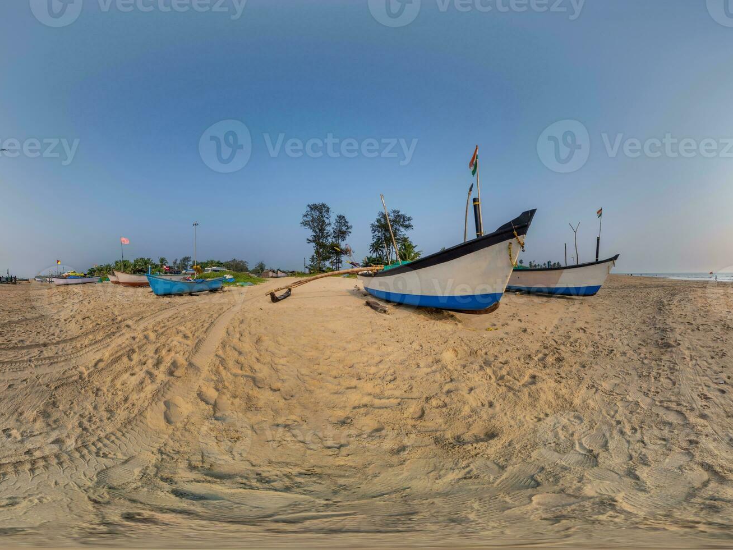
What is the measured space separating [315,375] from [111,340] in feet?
16.2

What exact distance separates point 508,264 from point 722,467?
5.61 m

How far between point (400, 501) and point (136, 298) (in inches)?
650

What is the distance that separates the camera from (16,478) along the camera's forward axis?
2994 mm

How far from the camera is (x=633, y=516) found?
2490 millimetres

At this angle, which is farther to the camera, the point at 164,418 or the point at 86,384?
the point at 86,384

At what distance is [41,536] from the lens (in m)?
1.92

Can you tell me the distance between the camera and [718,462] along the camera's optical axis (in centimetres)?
352

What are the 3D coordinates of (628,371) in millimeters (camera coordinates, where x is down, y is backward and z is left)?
(1695, -6153, -4557)

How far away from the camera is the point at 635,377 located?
5878mm

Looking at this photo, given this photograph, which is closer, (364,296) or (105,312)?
(105,312)

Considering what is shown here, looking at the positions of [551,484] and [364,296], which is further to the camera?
[364,296]

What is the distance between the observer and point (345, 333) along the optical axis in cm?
758

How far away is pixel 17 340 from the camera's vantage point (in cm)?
703

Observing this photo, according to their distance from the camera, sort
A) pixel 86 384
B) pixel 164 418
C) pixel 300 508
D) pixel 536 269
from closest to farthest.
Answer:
1. pixel 300 508
2. pixel 164 418
3. pixel 86 384
4. pixel 536 269

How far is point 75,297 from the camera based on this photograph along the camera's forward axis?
47.8 ft

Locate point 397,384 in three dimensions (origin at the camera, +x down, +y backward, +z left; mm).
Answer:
(1765, -5472, -477)

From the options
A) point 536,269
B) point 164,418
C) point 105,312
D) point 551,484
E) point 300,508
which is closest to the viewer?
point 300,508

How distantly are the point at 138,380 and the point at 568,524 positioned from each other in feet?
19.2

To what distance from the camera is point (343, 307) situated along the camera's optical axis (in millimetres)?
10061

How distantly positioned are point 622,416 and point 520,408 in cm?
123

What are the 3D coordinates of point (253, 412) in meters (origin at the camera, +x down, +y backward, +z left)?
(1.91, -4.60, 1.57)

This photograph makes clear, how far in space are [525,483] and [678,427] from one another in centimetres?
262
